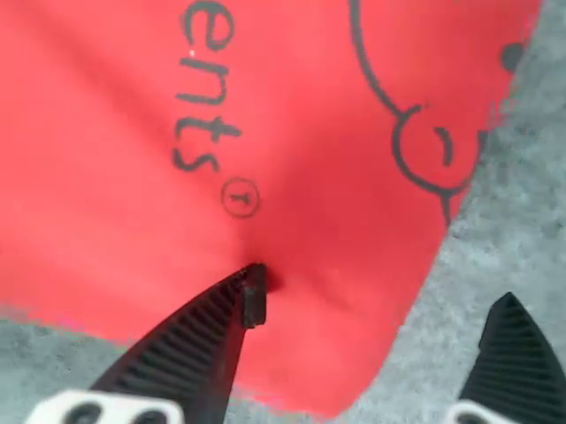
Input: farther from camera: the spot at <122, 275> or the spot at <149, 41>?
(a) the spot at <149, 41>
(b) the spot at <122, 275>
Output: b
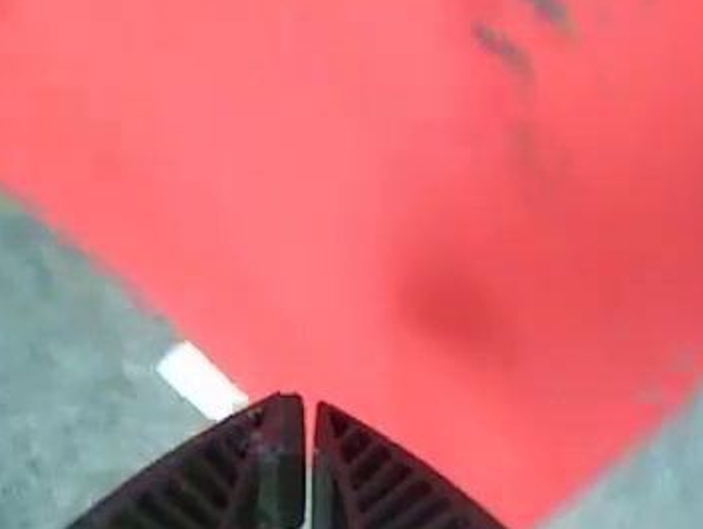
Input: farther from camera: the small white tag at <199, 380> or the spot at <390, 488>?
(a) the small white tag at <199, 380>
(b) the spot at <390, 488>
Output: a
